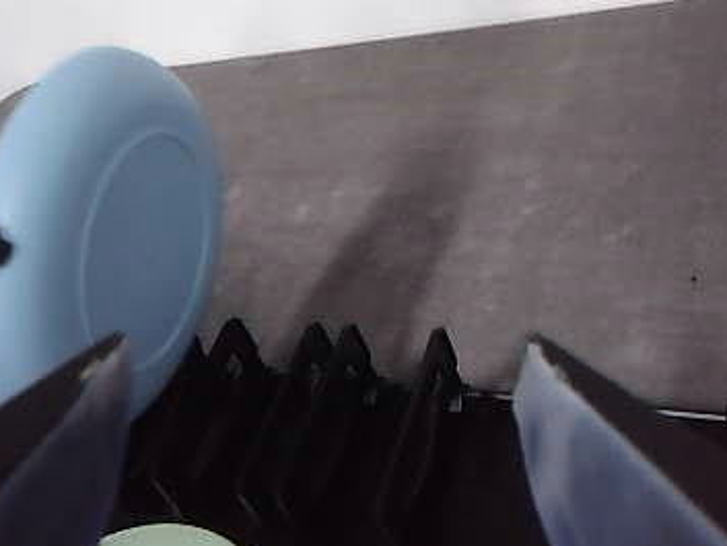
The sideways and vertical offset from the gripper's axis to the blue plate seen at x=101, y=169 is 102 millimeters to the left and 77 millimeters down.
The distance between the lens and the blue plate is 423 millimeters.
